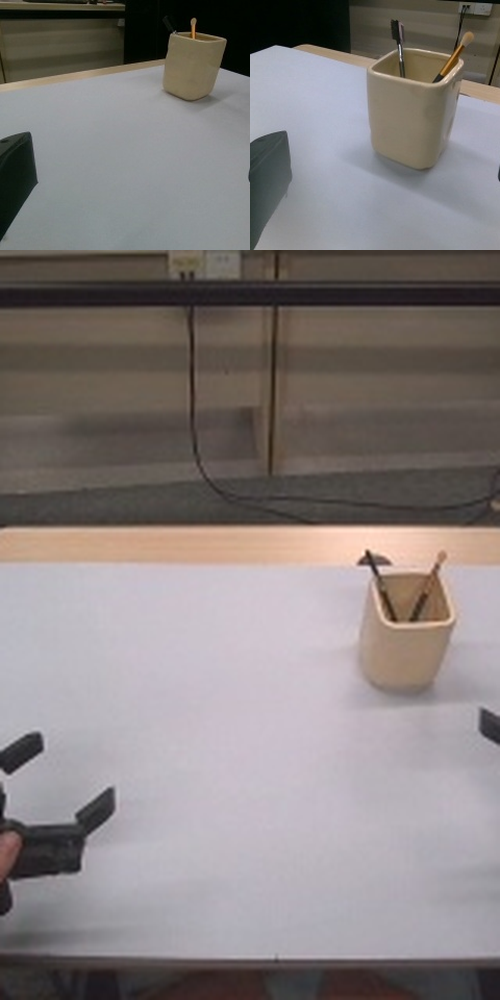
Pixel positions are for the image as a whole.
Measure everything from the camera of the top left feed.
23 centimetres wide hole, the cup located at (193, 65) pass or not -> Yes.
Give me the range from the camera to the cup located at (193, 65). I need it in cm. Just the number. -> 38.9
